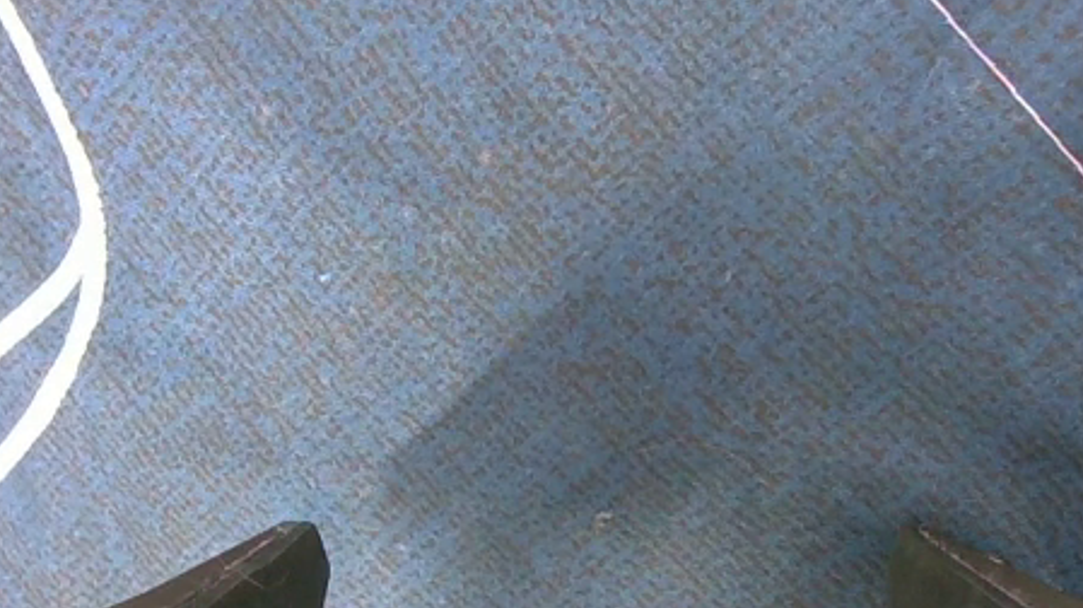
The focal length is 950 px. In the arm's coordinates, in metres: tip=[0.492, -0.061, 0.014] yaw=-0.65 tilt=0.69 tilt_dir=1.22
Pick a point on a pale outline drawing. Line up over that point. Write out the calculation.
Pale outline drawing: at (83, 271)
Where the gripper would land: (616, 525)
Gap right in the picture: about -0.101 m
Gap up in the picture: about 0.042 m
Picture right, in the arm's axes = (cos(yaw), sin(yaw)) = (cos(-0.65), sin(-0.65)) = (0.796, -0.605)
Picture up, in the arm's axes = (-sin(yaw), cos(yaw)) = (0.605, 0.796)
Move = gap right * picture right + gap up * picture up = -0.101 * (0.796, -0.605) + 0.042 * (0.605, 0.796) = (-0.055, 0.095) m
New position = tip + move = (0.492, -0.061) + (-0.055, 0.095) = (0.437, 0.034) m
Length of the move = sqrt((-0.055)^2 + 0.095^2) = 0.110 m
Lined up before the move (within 0.02 m)? 0.110 >= 0.02, so no
